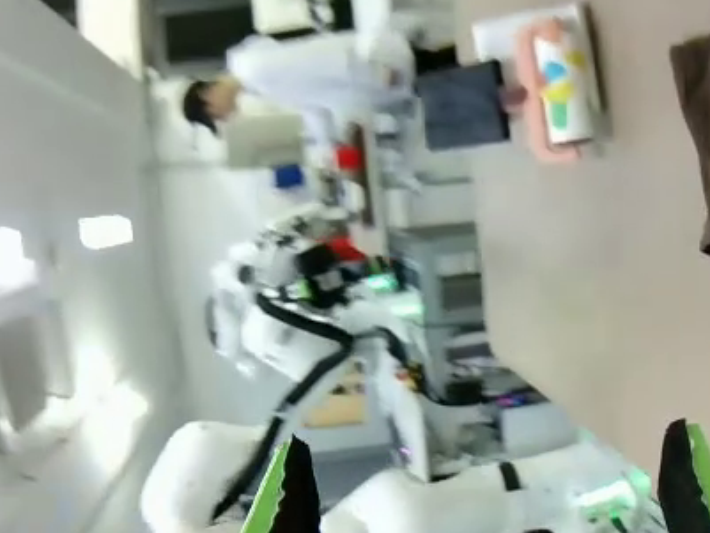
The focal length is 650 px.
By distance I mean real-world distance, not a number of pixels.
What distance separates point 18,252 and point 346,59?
1911 mm

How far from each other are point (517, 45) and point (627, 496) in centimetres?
63.5

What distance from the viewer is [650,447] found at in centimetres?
54.1

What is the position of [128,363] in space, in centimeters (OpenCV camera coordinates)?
(-165.4, 71.3, 449.1)

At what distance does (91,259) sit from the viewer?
3993 mm

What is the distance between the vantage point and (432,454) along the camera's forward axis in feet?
7.83

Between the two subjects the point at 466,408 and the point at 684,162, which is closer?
the point at 684,162

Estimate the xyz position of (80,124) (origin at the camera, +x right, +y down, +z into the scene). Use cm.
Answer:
(-186.2, -95.5, 404.7)

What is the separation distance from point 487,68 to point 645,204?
0.650 ft

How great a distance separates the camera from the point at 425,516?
0.81m

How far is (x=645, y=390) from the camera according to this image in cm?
54.5

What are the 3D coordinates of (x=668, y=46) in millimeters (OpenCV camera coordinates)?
(243, -170, 442)

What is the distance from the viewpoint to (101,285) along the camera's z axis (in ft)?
13.64

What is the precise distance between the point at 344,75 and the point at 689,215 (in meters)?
1.93

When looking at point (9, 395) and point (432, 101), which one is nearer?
point (432, 101)

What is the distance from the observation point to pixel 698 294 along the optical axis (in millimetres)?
449

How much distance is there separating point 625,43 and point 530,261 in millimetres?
372

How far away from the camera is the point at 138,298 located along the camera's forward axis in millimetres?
4951

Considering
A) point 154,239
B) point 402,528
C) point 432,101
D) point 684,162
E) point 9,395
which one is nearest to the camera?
point 684,162

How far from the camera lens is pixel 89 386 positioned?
3.67 meters

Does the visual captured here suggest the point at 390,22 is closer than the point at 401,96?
Yes

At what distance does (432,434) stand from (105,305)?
2678 millimetres

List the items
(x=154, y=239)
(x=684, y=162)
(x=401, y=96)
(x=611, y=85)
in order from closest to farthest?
(x=684, y=162) → (x=611, y=85) → (x=401, y=96) → (x=154, y=239)
